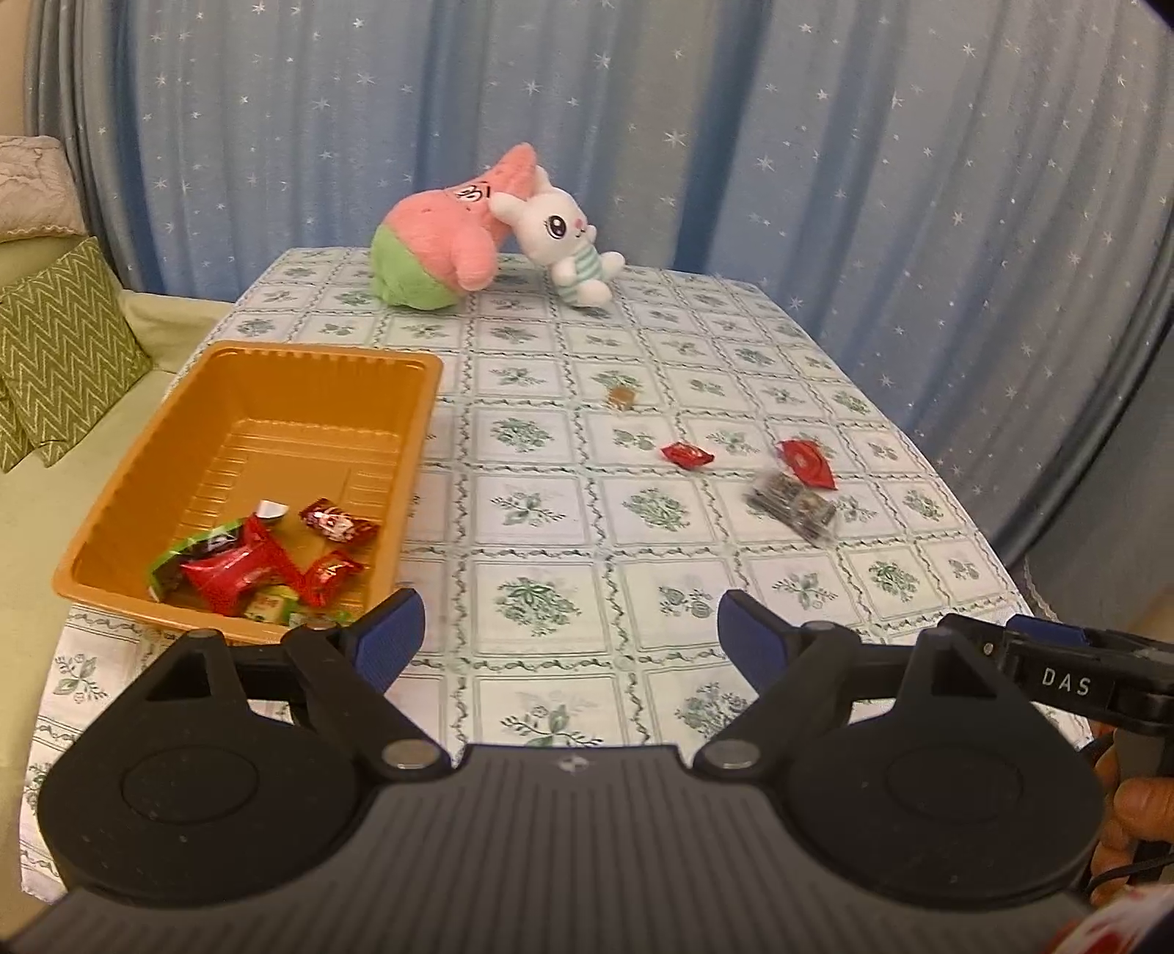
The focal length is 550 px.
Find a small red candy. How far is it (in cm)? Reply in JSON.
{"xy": [686, 456], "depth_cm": 47.2}
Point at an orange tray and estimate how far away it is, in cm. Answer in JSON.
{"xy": [243, 382], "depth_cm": 41.4}
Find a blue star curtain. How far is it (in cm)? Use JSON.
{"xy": [807, 147], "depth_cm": 75.8}
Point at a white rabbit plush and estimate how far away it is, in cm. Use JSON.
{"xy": [565, 235], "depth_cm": 62.1}
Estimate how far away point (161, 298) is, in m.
0.940
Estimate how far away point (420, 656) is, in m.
0.305
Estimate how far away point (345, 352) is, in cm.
42.2
